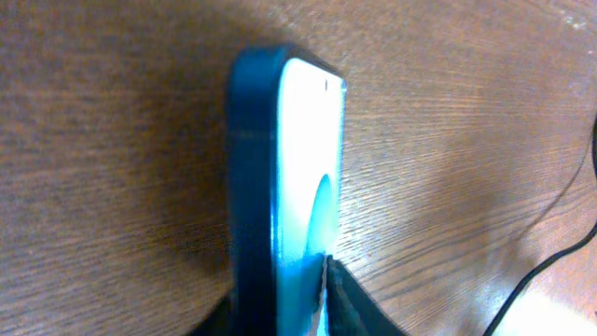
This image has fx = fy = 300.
Give me the range from the camera to pixel (62, 216). Answer in inches.
=> 3.1 inches.
Tell me how far into the scene pixel (199, 15) sits, measured from the camera. Answer in inches.
=> 3.4 inches.
I'd like the distance from the camera to pixel (484, 274). Answer in inches.
=> 8.9 inches.
Please report the distance between the lens and pixel (549, 309). Answer in inches.
=> 13.5 inches.
How much is the distance from pixel (549, 309) to pixel (56, 27), in inches?
=> 18.9 inches.
Along the viewing direction, how far away is pixel (439, 59), in inches?
=> 5.8 inches.
What's the depth to pixel (99, 28), in inches?
=> 2.9 inches.
Tell me how far into the scene pixel (56, 27) sits, measured from the camera. Answer in inches.
=> 2.8 inches.
